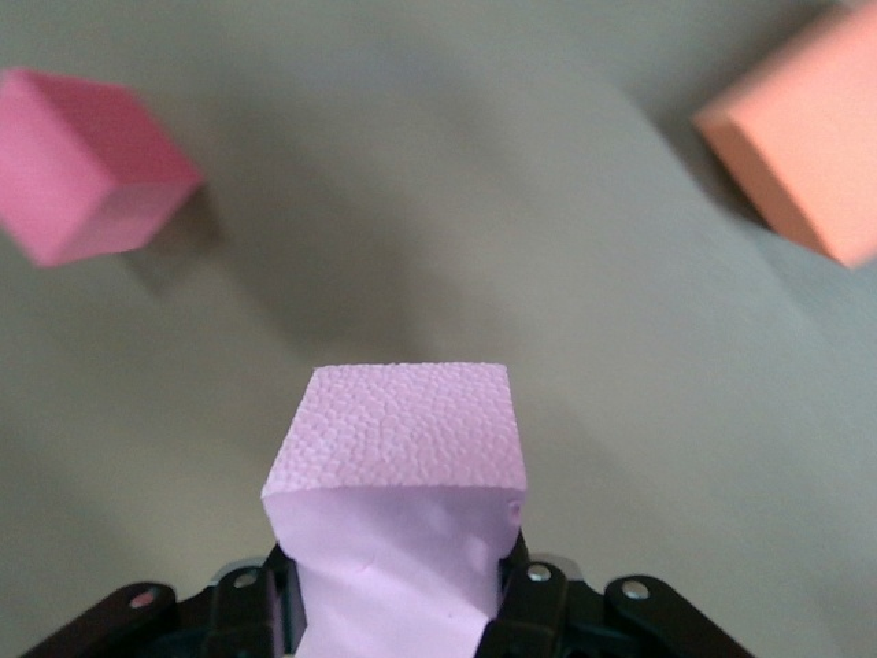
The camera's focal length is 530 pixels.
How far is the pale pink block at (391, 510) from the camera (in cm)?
11.9
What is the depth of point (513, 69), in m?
0.222
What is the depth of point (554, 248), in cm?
24.3
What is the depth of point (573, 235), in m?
0.239
